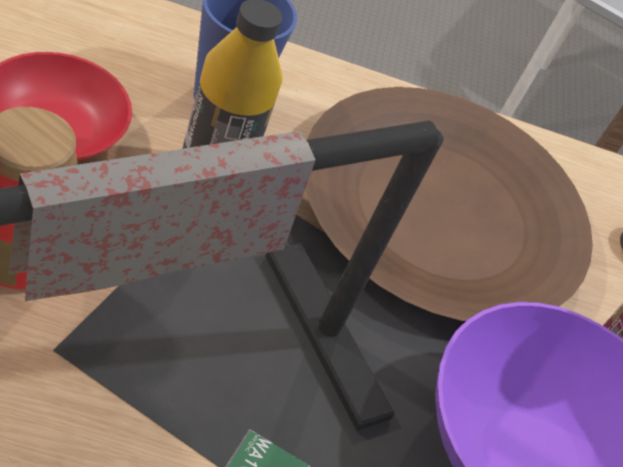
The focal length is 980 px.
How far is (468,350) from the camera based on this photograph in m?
0.727

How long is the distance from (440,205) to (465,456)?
0.806 ft

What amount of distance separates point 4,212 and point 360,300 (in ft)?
1.219

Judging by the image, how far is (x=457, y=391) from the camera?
28.31 inches

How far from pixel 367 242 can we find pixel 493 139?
319 mm

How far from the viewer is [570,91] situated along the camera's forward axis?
259.8cm

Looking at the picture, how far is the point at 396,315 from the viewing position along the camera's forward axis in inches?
30.51

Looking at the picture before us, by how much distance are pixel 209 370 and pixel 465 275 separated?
0.793ft

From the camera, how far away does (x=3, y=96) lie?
79.0cm

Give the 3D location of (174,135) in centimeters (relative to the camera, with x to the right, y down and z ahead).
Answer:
(-11.6, -8.3, 83.2)

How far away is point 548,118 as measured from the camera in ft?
8.185

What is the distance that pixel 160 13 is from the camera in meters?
0.928

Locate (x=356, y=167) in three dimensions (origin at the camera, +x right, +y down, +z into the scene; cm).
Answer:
(3.9, -5.8, 85.9)

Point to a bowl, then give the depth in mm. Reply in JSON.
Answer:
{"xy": [66, 96], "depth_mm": 818}

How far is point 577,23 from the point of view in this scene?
2.817 meters

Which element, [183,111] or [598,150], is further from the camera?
[598,150]

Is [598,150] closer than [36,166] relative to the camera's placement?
No

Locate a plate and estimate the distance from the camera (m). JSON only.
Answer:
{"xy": [463, 210], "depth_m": 0.865}

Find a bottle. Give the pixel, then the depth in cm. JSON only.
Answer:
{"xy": [238, 80], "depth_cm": 69.7}

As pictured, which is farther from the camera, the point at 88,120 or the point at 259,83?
the point at 88,120
